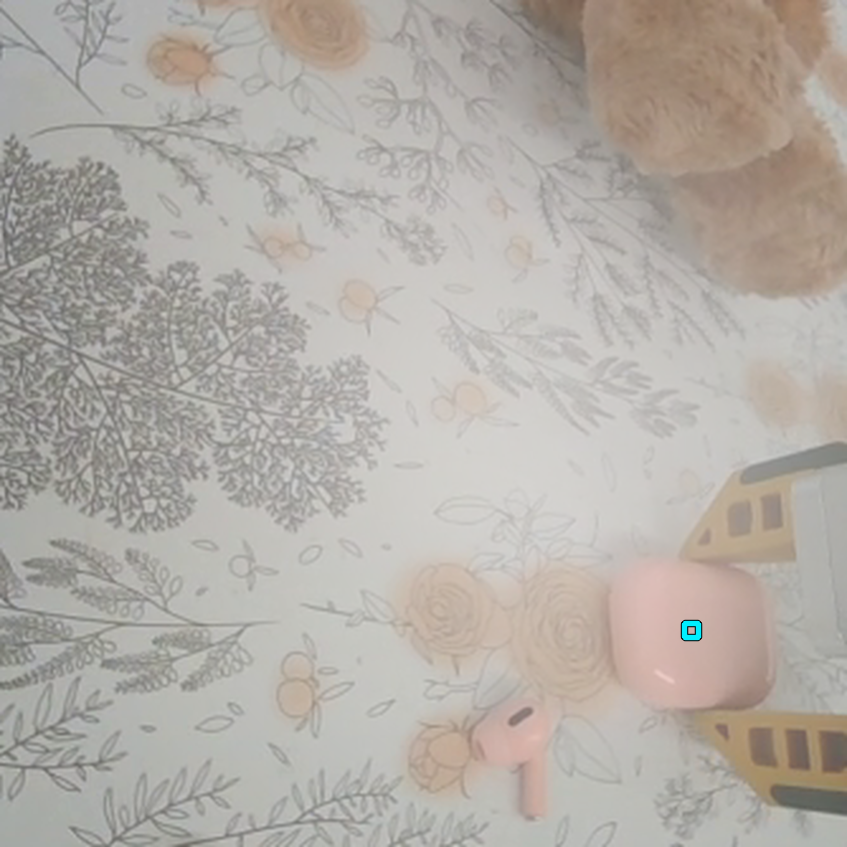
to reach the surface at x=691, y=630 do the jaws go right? yes
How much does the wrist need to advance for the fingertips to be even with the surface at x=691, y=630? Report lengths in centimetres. The remaining forward travel before the fingers are even with the surface at x=691, y=630 is 16.9 centimeters.
